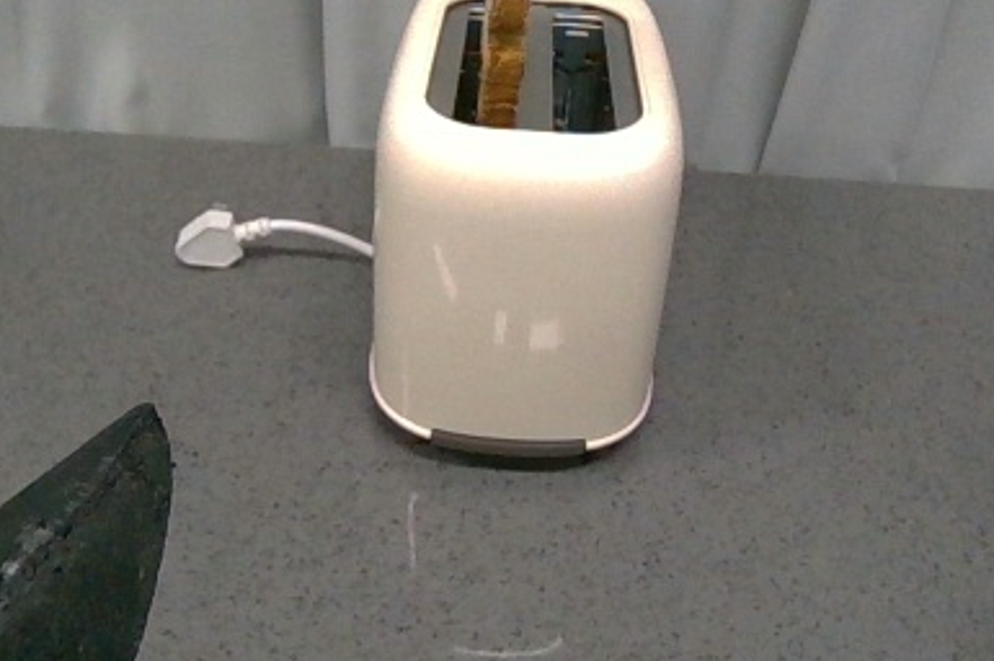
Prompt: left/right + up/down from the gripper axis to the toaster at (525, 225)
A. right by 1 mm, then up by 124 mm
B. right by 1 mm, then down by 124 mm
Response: B

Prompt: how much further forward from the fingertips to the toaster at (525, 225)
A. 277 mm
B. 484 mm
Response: A

